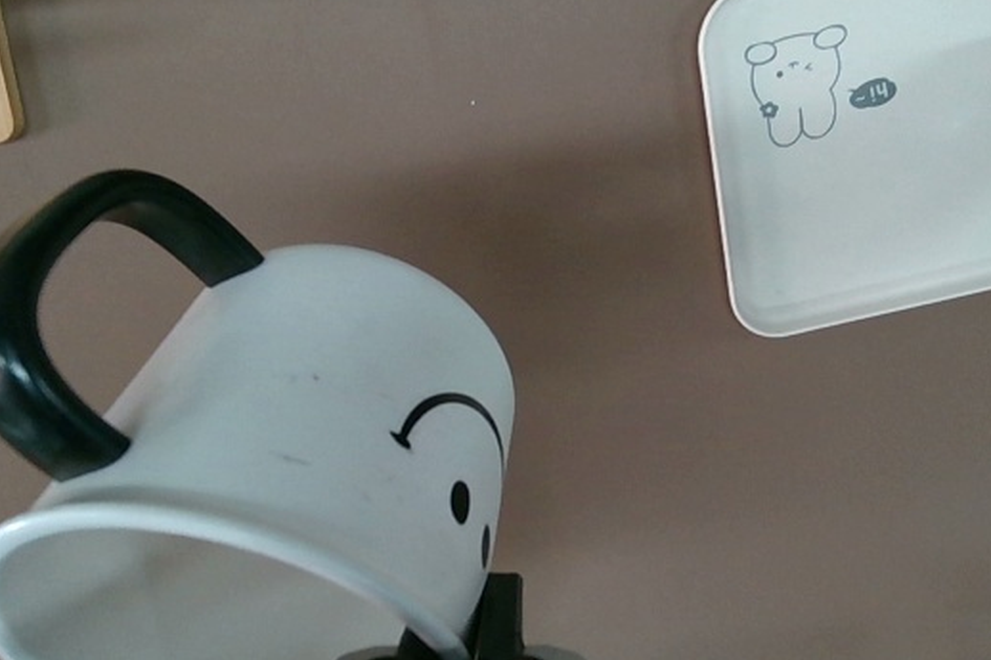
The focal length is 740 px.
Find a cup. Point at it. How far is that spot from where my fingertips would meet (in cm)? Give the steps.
Where the fingertips would meet: at (472, 615), depth ~ 16.4 cm
Cup: at (276, 507), depth ~ 11.8 cm
Ahead = object depth - fingertip depth = 11.8 - 16.4 = -4.6 cm
Right of the fingertips ~ -2.8 cm
Down from the fingertips ~ -3.5 cm
Distance = sqrt(ahead**2 + right**2 + down**2) = sqrt((-4.6)**2 + (-2.8)**2 + (-3.5)**2) = 6.4 cm
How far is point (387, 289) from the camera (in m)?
0.166
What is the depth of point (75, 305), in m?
0.464
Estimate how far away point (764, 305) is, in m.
0.485
